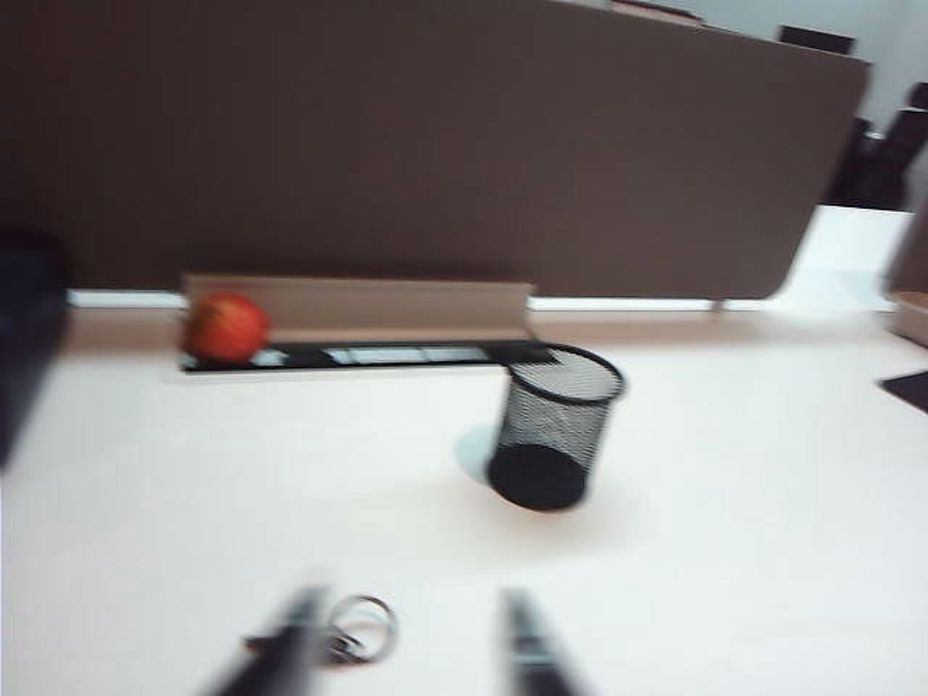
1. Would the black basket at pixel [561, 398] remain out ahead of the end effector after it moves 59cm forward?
no
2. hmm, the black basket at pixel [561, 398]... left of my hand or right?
right
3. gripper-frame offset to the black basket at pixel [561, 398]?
6.4cm right, then 16.3cm down, then 30.6cm forward
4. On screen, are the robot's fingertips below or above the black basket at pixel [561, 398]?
below
